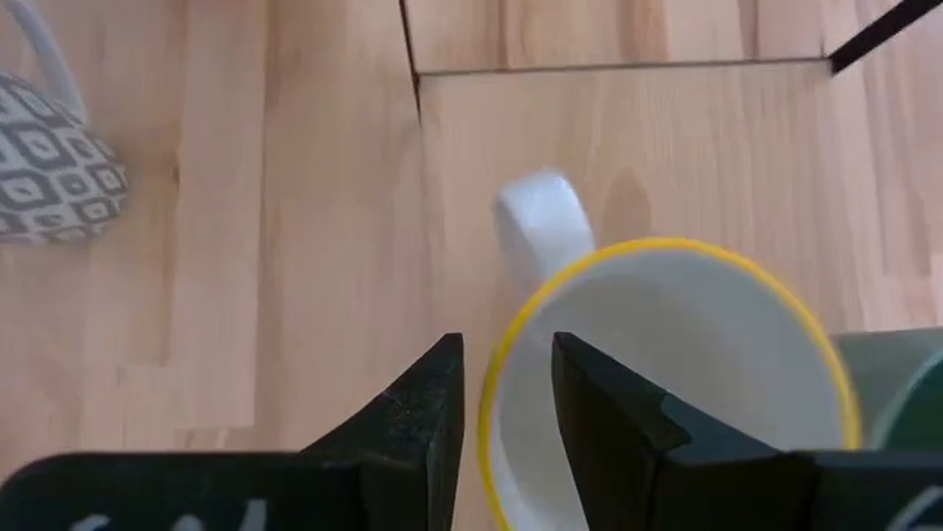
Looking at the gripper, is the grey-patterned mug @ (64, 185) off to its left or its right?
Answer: Left.
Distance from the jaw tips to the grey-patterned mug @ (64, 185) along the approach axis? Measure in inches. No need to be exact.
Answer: 5 in.
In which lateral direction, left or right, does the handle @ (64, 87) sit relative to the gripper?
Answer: Left.
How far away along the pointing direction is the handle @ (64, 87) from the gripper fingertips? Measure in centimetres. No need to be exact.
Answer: 14 cm.
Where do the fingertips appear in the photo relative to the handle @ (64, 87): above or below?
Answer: Below.
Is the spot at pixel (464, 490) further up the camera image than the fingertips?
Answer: No.
